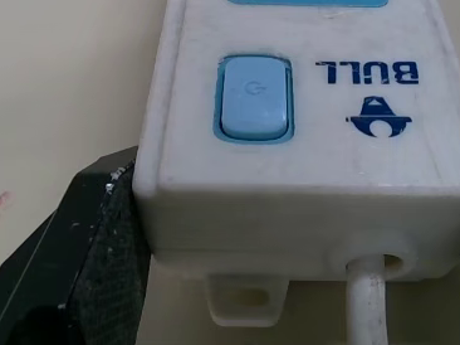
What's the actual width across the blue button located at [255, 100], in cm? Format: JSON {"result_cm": 1.1}
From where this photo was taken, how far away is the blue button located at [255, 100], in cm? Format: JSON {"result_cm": 8.1}
